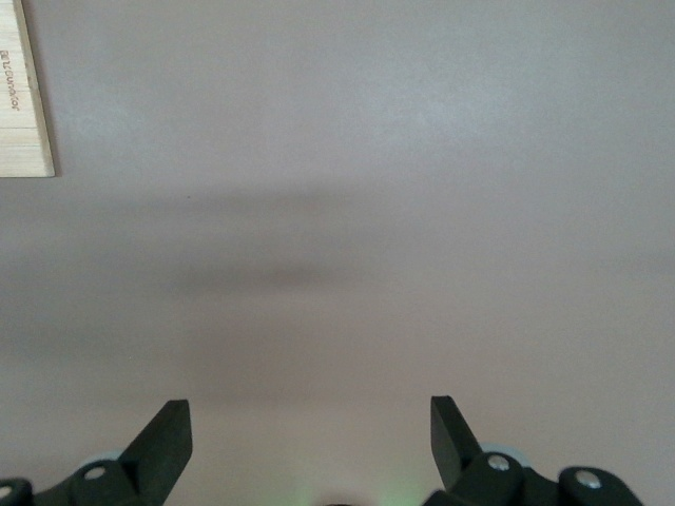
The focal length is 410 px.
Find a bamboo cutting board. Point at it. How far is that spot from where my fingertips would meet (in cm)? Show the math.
Where the fingertips would meet: pixel (313, 403), depth ≈ 16.4 cm
Bamboo cutting board: pixel (24, 141), depth ≈ 53.8 cm
Forward = object depth - fingertip depth = 53.8 - 16.4 = 37.4 cm
Right of the fingertips ≈ -40.9 cm
Down from the fingertips ≈ -21.0 cm
Distance = sqrt(forward^2 + right^2 + down^2) = sqrt(37.4^2 + (-40.9)^2 + (-21.0)^2) = 59.3 cm
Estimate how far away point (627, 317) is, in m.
0.568
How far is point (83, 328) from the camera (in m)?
0.623
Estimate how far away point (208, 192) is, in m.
0.557
